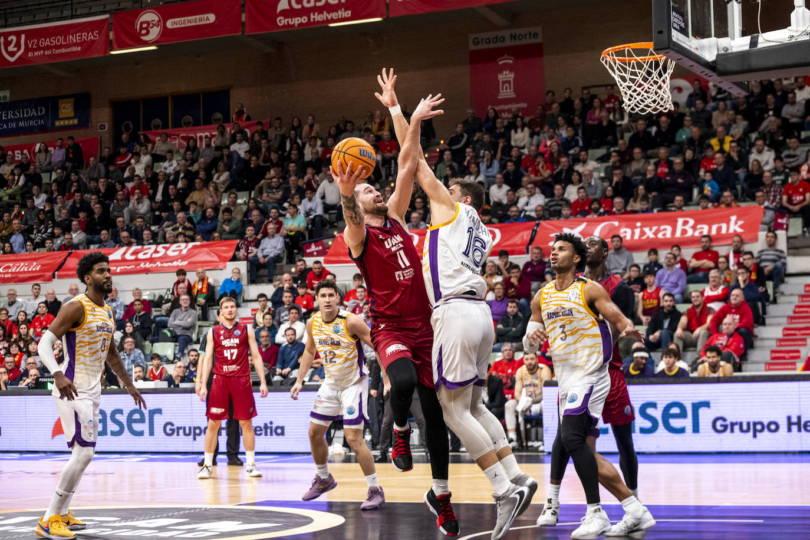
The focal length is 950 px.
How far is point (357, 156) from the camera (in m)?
6.305
